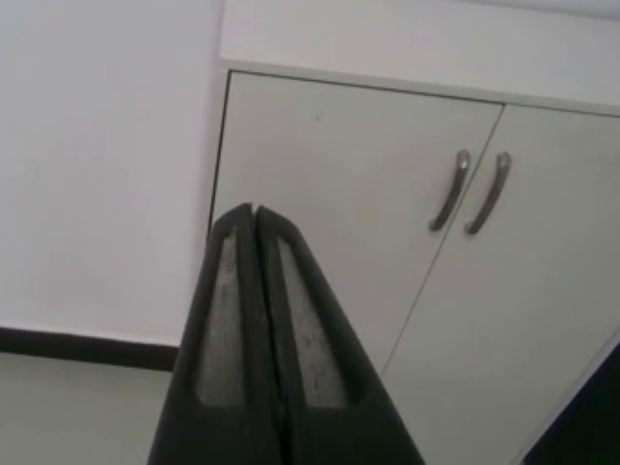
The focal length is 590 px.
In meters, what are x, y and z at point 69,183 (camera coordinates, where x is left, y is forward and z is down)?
(0.228, 0.537, -0.047)

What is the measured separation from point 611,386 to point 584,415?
0.049 m

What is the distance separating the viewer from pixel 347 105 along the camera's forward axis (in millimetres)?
326

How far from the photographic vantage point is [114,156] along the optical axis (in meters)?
0.524

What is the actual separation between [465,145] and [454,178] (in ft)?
0.066

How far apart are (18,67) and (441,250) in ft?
1.191

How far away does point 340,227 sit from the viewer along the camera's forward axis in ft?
1.238

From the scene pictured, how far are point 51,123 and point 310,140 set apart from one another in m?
0.283

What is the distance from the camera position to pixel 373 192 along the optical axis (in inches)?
14.32

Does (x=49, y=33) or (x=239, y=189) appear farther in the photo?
(x=49, y=33)

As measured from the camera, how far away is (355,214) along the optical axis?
373mm

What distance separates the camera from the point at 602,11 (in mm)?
498

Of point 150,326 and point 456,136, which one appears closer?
point 456,136

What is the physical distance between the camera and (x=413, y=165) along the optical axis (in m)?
0.356

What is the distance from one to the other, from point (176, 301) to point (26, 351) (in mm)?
203

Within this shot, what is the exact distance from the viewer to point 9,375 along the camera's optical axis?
64.2cm

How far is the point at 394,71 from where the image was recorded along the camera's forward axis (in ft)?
1.079

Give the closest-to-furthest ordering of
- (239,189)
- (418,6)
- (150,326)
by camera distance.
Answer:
1. (239,189)
2. (418,6)
3. (150,326)

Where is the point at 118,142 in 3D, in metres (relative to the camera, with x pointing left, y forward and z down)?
(0.172, 0.516, -0.082)

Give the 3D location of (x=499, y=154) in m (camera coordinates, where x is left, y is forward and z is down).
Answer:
(-0.105, 0.358, -0.044)

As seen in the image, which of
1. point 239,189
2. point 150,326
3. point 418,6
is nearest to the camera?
point 239,189

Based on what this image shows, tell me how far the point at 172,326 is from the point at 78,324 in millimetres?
110

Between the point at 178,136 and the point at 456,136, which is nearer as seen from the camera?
the point at 456,136
